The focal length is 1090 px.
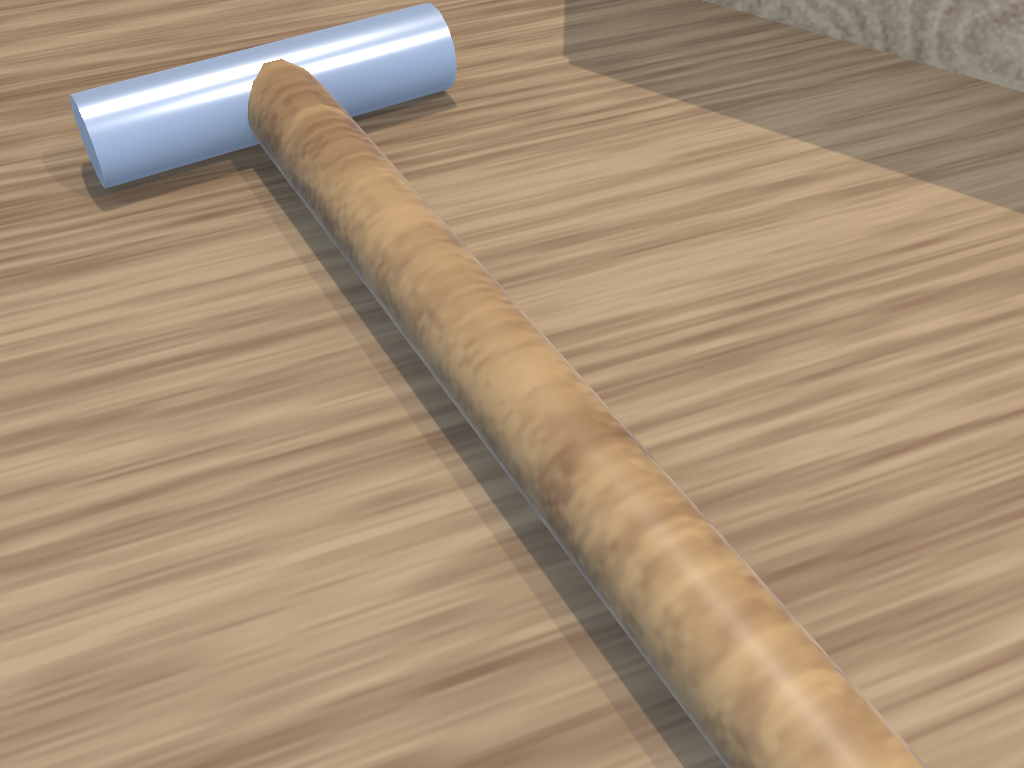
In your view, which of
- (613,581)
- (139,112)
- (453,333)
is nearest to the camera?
(613,581)

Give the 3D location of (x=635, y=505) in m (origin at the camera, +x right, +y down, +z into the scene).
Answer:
(0.022, 0.022, 0.196)

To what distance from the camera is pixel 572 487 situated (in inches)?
8.01

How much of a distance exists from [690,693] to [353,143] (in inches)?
6.61

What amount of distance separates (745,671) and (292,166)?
18.2 centimetres

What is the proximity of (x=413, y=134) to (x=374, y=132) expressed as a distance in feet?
0.040

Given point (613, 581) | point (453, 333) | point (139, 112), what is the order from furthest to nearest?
point (139, 112) → point (453, 333) → point (613, 581)

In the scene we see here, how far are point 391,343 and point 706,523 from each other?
0.100 metres

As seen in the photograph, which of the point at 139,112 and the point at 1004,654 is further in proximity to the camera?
the point at 139,112

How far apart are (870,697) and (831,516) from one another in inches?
1.64

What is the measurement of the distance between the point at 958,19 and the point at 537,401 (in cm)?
22.4

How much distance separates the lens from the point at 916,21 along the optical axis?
13.96 inches

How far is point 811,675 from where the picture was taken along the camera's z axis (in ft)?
0.564

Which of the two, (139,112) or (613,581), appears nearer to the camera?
(613,581)

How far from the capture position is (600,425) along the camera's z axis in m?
0.211

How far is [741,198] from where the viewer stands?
1.008ft

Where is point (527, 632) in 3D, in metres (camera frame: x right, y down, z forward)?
(0.003, 0.047, 0.207)

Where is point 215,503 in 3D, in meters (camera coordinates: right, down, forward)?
(-0.063, 0.025, 0.229)

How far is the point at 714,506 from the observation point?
0.229m

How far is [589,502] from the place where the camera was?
0.656ft

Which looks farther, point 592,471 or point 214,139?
point 214,139

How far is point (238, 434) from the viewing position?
24.3 cm

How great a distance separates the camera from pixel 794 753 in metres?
0.165
